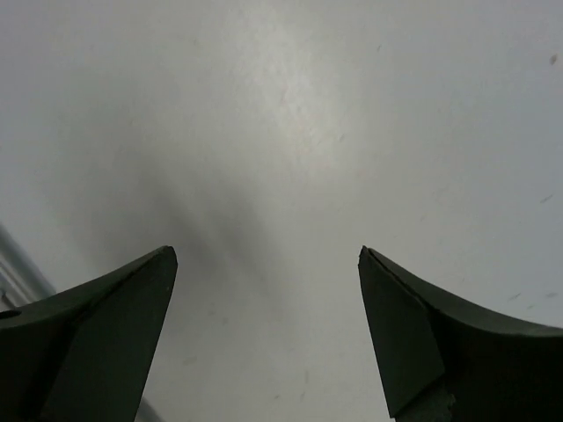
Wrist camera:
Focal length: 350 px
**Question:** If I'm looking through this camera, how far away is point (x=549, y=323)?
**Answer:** It's about 14.5in away.

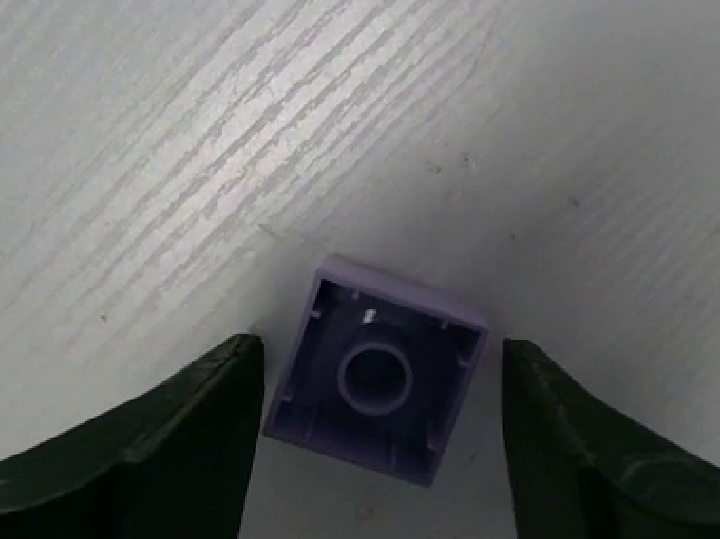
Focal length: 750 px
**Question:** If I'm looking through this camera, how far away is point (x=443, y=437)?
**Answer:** It's about 5.1in away.

